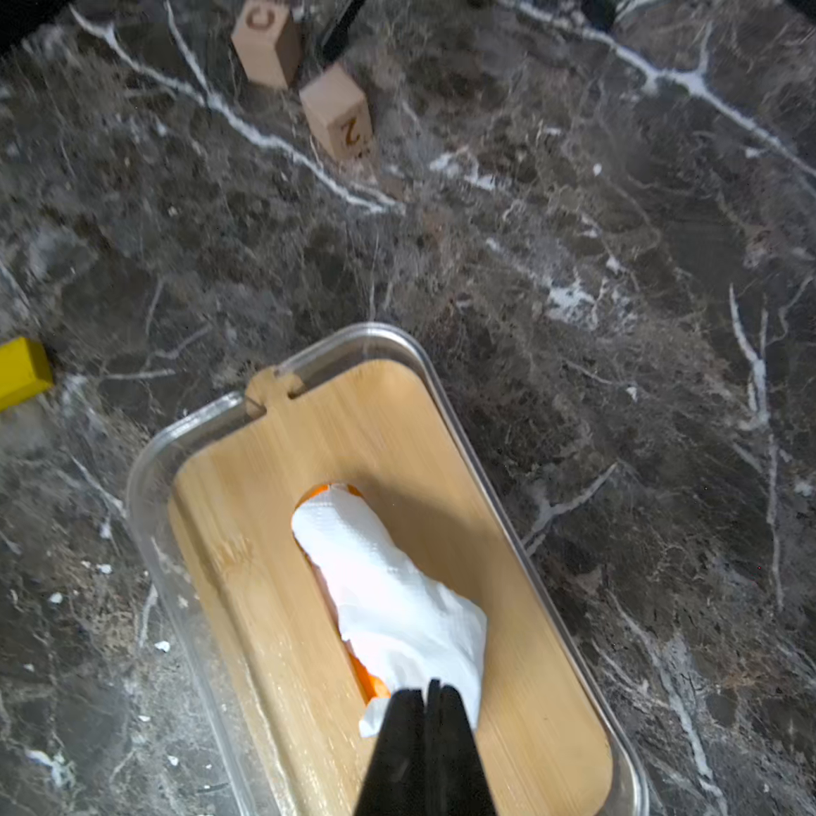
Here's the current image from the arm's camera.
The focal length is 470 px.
Input: what's the forward distance to the yellow block at [4, 377] from the fingertips along the tool axis
Measure in centimeters. No need to be exact. Digits only.
Output: 20
Input: side-to-side offset of the yellow block at [4, 377] from fingertips
Measure in centimeters. No need to be exact. Digits only. Count right as positive.
Output: -25
